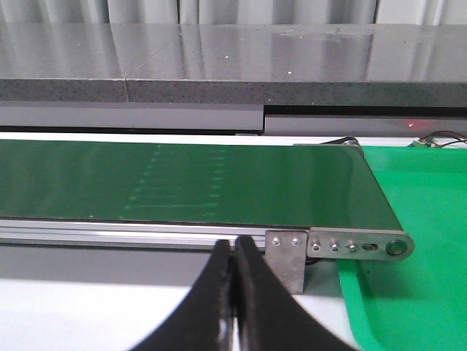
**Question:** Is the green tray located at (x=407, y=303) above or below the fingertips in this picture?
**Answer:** In the picture, the green tray located at (x=407, y=303) is below the fingertips.

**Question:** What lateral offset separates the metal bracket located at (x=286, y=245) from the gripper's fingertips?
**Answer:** Roughly 4.1 cm to the right for the metal bracket located at (x=286, y=245).

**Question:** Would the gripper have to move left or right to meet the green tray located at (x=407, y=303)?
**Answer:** From what I can see, right.

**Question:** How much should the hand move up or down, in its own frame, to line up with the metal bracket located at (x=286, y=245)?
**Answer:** The gripper's vertical error to the metal bracket located at (x=286, y=245), expressed in its own frame, is 9.4 cm down.

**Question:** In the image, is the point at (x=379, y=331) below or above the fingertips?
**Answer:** The point at (x=379, y=331) appears below the fingertips in the image.

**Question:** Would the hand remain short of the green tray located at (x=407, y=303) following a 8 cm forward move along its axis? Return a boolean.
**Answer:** True

